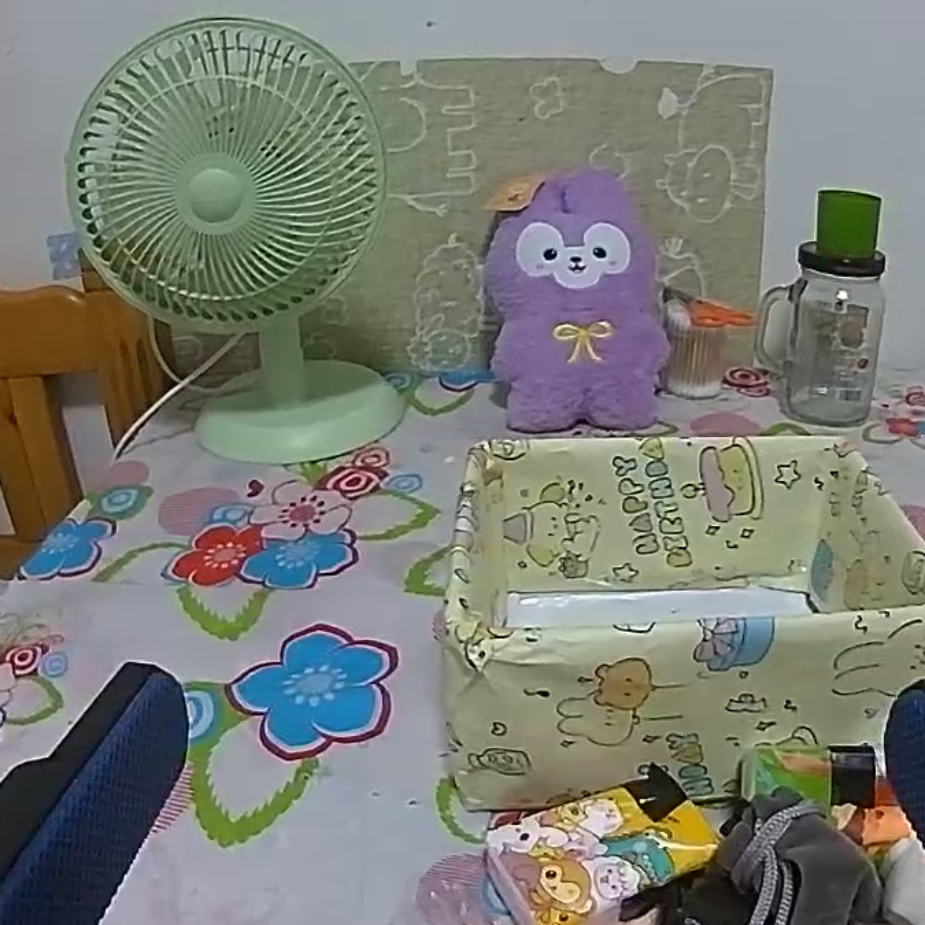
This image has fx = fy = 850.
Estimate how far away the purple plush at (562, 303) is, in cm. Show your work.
Actual size ≈ 13.2 cm
Edges: (494, 309), (660, 296)
Size in the image = sqrt((660 - 494)^2 + (309 - 296)^2) = 167 px
Depth = focal length * actual size / size in the image = 850 * 13.2 / 167 = 67.2 cm
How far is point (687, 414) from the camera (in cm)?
68.0
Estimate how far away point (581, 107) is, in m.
0.69
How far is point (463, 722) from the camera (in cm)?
29.1
